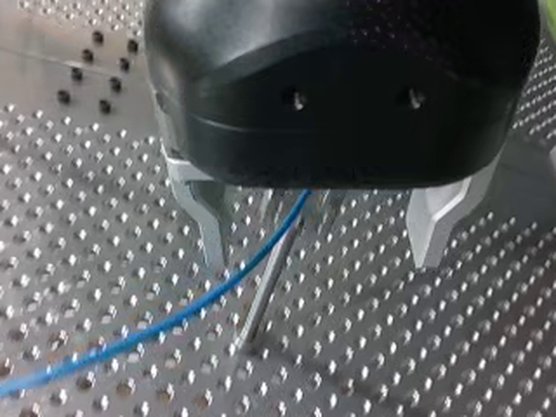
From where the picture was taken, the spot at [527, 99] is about 588 mm away.
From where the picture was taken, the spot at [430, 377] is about 317 mm away.
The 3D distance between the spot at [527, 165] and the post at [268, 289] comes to 348 mm.
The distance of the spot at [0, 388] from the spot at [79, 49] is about 301 mm.
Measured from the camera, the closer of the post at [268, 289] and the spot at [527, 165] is the post at [268, 289].
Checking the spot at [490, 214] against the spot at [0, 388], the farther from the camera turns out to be the spot at [490, 214].
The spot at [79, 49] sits 455 mm from the camera.
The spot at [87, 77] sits 432 mm from the camera.
